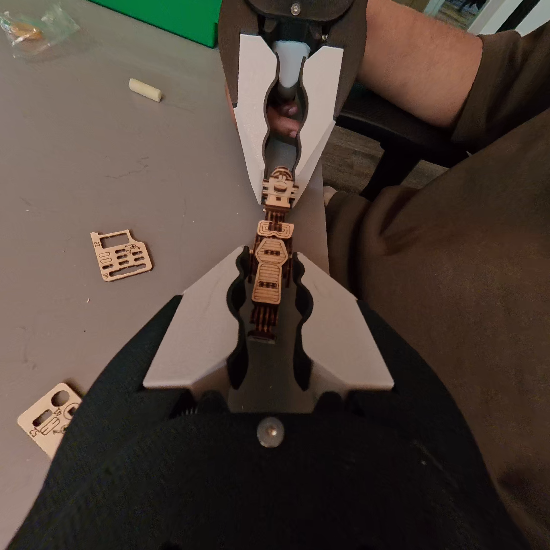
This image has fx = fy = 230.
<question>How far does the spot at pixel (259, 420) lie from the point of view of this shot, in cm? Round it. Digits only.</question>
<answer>5</answer>
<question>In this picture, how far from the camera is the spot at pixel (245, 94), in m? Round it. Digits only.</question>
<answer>0.15</answer>
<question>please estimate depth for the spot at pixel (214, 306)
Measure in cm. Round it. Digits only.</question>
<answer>9</answer>
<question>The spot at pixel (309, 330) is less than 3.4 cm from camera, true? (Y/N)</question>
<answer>N</answer>
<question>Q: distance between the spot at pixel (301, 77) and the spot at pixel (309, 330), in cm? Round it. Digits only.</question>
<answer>17</answer>
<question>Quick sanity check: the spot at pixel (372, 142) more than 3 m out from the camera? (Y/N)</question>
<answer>N</answer>
